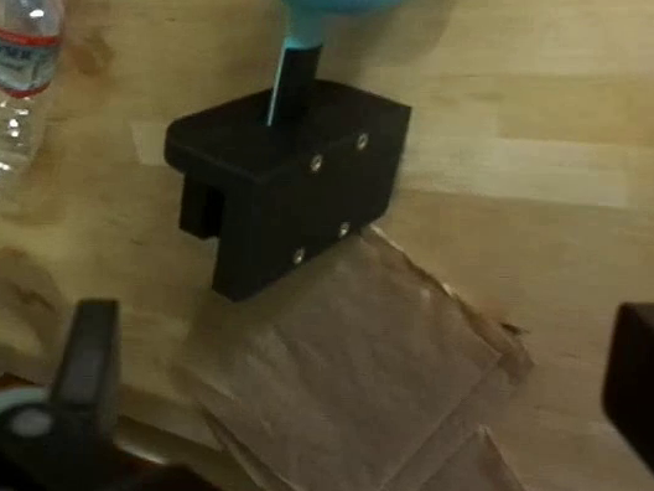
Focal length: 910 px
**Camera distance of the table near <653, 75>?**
Roughly 29.7 centimeters

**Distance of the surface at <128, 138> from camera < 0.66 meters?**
Yes

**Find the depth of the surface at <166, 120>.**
Roughly 42.7 centimeters

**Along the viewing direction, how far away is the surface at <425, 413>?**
Roughly 41.6 centimeters

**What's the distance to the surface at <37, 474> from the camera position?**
Roughly 10.1 centimeters

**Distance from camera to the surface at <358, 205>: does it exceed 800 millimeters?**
No

